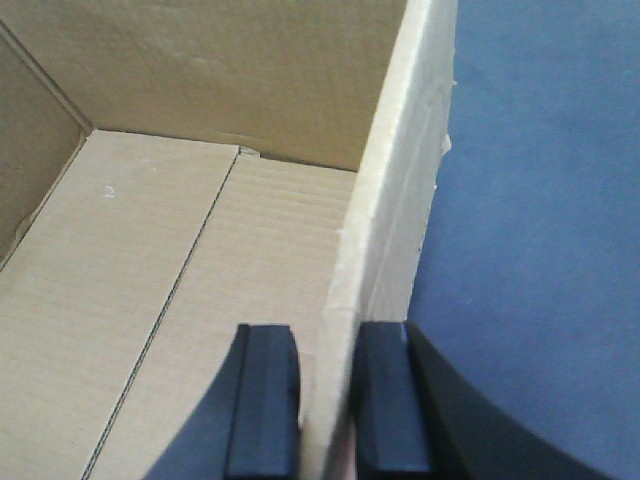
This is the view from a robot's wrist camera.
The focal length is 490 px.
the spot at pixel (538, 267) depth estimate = 46.9 centimetres
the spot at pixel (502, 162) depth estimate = 54.2 centimetres
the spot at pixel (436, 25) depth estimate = 13.3 centimetres
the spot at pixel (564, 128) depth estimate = 55.6 centimetres
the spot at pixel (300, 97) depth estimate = 29.6 centimetres
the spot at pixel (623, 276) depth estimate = 45.0 centimetres
